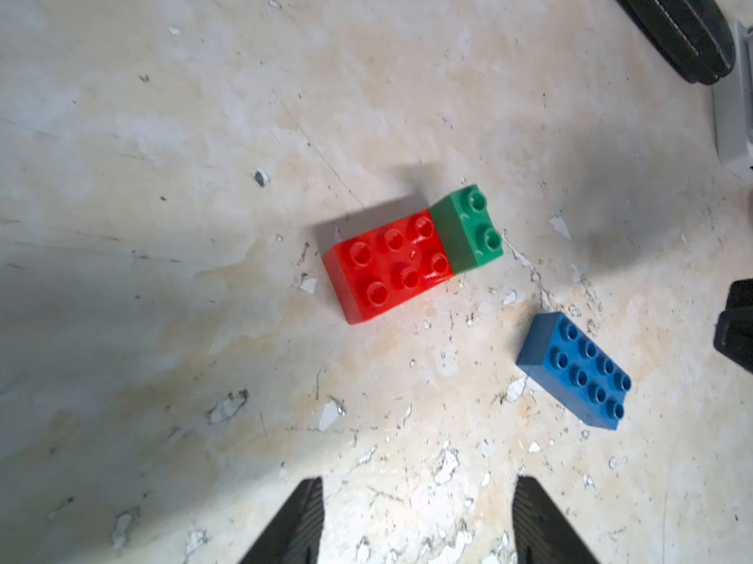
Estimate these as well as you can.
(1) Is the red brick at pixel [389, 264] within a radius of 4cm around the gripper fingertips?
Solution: Nope.
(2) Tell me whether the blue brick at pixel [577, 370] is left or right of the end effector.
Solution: I'm going with right.
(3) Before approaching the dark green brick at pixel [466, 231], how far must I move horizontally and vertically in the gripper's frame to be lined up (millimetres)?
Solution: It's 18mm right and 31mm up in the gripper's frame.
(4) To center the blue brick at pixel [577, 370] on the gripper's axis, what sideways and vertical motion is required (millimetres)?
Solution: In the end effector's frame, pointing the fingers straight at the blue brick at pixel [577, 370] calls for a shift of 79mm right and 42mm down.
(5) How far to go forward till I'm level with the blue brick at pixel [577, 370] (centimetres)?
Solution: Something like 9.5cm.
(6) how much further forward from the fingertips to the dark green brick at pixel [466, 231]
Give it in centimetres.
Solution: Looks like 9.3cm.
